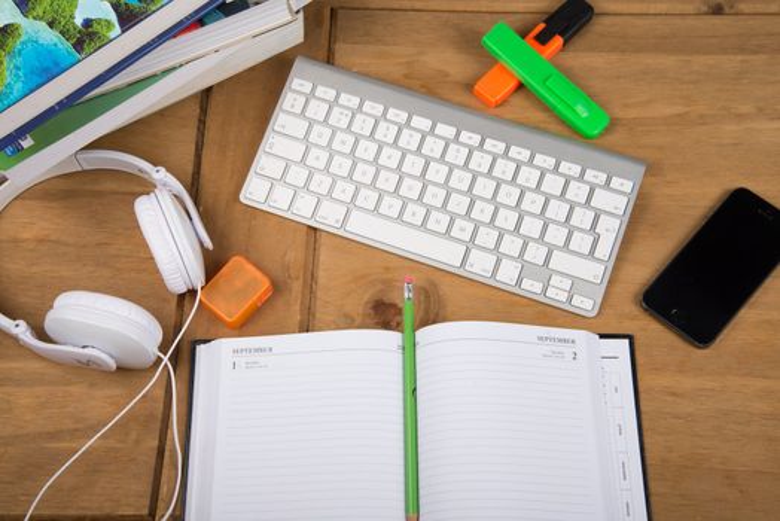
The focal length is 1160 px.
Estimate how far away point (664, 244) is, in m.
0.873
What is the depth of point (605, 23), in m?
0.940
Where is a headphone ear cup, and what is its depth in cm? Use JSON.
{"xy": [106, 328], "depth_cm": 79.0}
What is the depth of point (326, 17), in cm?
94.9
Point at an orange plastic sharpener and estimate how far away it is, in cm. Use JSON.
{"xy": [237, 292], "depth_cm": 85.1}
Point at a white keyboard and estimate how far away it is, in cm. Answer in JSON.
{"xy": [444, 186], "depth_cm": 88.0}
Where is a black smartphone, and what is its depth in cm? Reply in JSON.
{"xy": [718, 268], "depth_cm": 85.8}
